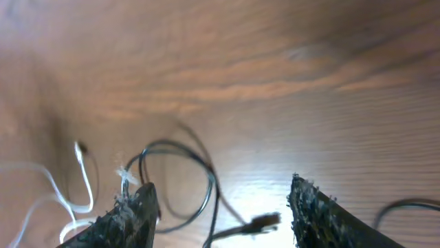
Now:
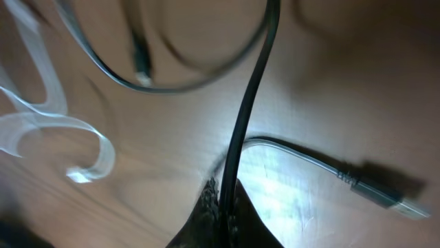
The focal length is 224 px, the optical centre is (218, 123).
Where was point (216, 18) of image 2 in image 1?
[176, 154]
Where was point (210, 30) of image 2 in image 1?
[175, 160]
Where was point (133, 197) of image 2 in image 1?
out of view
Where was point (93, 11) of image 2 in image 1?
[117, 152]
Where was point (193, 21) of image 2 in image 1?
[166, 156]
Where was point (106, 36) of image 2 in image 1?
[124, 164]
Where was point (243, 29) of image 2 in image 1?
[189, 159]
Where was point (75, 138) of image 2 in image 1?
hidden
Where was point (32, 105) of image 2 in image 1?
[75, 207]
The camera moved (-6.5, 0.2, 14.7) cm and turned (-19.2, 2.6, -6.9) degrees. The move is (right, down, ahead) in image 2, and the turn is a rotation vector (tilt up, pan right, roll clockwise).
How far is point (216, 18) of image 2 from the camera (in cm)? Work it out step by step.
Same point in image 1: (176, 154)
Lens distortion: small
With the camera's turn undone = (176, 154) rotated by (19.2, -2.6, 6.9) degrees = (166, 72)
Parallax in y = 72 - 18 = 54 px
Pixels from centre = 72 - 123 = -51 px
Depth = (focal length × move down - pixels from centre × move ahead) / parallax = (224 × 0.2 - (-51) × 14.7) / 54 = (44.8 - (-749.7)) / 54 = 794.5 / 54 = 14.7 cm
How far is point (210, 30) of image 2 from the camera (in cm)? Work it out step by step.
Same point in image 1: (175, 160)
Lens distortion: small
With the camera's turn undone = (175, 160) rotated by (19.2, -2.6, 6.9) degrees = (164, 78)
Parallax in y = 78 - 30 = 48 px
Pixels from centre = 78 - 123 = -45 px
Depth = (focal length × move down - pixels from centre × move ahead) / parallax = (224 × 0.2 - (-45) × 14.7) / 48 = (44.8 - (-661.5)) / 48 = 706.3 / 48 = 14.7 cm
